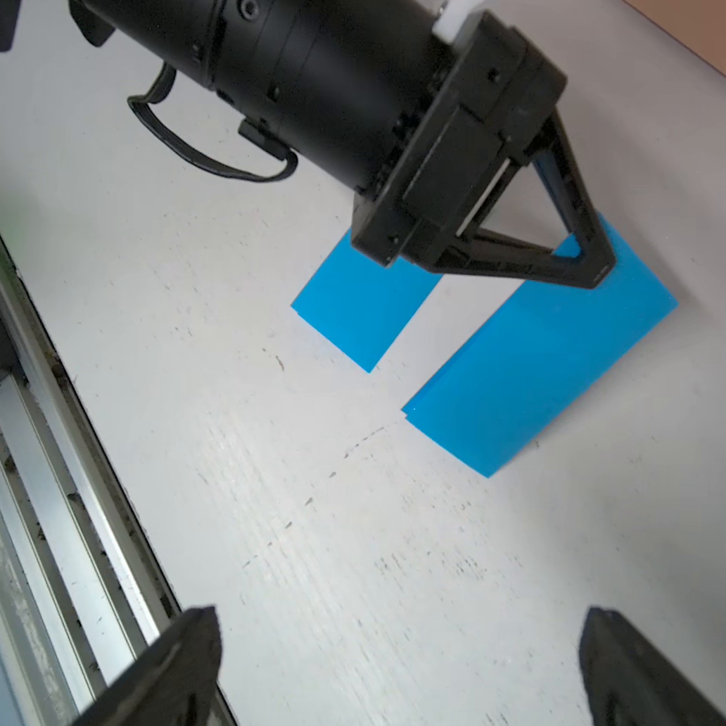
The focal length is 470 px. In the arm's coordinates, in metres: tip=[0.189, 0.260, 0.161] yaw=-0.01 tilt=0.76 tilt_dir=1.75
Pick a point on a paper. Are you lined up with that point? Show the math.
Paper: at (539, 357)
Spot straight below the gripper: (446, 561)
Gap right in the picture: about 0.046 m
Gap up in the picture: about 0.084 m
Picture right, in the arm's axes = (cos(yaw), sin(yaw)) = (cos(-0.01), sin(-0.01)) = (1.000, -0.010)
Picture up, in the arm's axes = (-sin(yaw), cos(yaw)) = (0.010, 1.000)
Move = gap right * picture right + gap up * picture up = 0.046 * (1.000, -0.010) + 0.084 * (0.010, 1.000) = (0.047, 0.084) m
New position = tip + move = (0.189, 0.260) + (0.047, 0.084) = (0.236, 0.344) m
Length of the move = sqrt(0.047^2 + 0.084^2) = 0.096 m
Lined up (within 0.02 m)? 0.096 >= 0.02, so no
